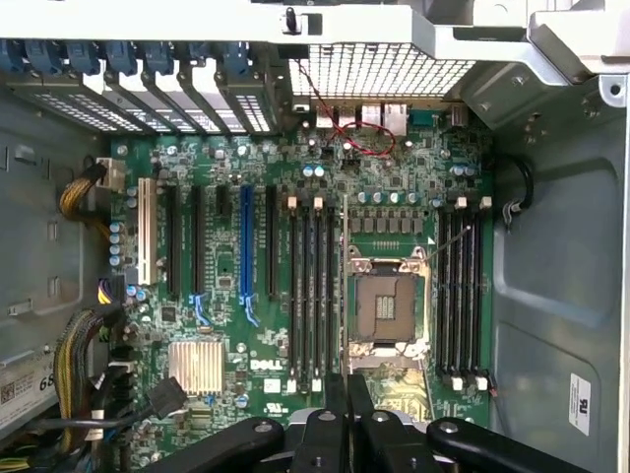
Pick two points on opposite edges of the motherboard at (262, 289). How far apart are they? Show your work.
Actual span ≈ 30.4 cm
Endpoints: (128, 302), (491, 268)
Span in pixels = √((491 - 128)² + (302 - 268)²) = 365 px
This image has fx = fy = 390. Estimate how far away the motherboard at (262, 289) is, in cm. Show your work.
Distance = focal length · actual span / span in pixels = 390 · 30.4 / 365 = 32.5 cm
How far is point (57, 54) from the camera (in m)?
0.206
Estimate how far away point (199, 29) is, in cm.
17.2
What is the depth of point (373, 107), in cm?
29.5
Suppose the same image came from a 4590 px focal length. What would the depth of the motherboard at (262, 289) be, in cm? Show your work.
Distance = focal length · actual span / span in pixels = 4590 · 30.4 / 365 = 382.3 cm
